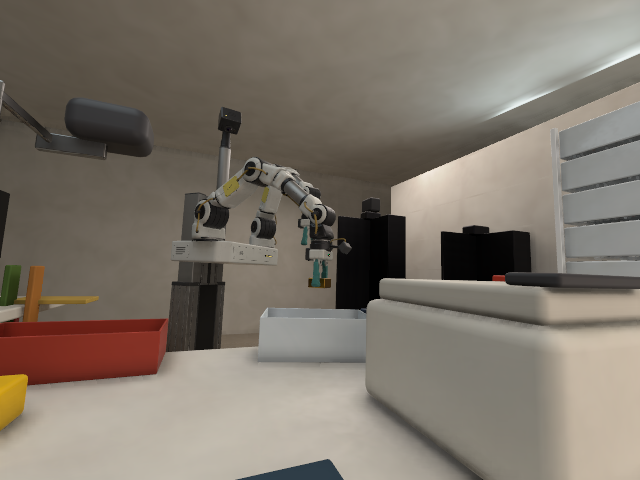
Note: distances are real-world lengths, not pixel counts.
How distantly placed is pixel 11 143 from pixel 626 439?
215.33 inches

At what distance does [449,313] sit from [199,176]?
460.8 cm

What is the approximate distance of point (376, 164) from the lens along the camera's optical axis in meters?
4.677

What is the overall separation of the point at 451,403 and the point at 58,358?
0.697m

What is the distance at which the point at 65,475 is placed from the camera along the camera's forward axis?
31.8 centimetres

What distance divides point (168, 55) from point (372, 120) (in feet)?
6.784

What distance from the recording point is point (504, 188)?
2.372m

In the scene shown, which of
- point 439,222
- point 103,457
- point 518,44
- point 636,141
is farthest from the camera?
point 439,222

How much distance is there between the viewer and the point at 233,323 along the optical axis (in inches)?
173.84

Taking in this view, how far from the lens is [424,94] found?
282.8 centimetres

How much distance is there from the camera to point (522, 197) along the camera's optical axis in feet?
7.324

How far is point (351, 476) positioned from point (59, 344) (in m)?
0.593

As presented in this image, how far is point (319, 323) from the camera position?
75.4cm

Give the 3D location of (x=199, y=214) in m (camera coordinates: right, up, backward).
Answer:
(-0.447, 0.095, -1.089)

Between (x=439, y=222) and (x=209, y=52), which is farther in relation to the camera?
(x=439, y=222)

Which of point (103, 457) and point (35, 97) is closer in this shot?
point (103, 457)

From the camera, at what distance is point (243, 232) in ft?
15.057

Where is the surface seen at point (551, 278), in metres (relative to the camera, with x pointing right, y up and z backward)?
(0.235, -0.039, -0.299)

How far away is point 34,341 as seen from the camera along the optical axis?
1.820ft

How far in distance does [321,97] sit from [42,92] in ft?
9.383

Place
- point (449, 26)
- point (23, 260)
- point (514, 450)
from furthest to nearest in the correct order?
point (23, 260) → point (449, 26) → point (514, 450)

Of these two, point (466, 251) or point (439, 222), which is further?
point (439, 222)

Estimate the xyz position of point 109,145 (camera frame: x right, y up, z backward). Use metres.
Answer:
(-0.979, 0.440, -1.366)
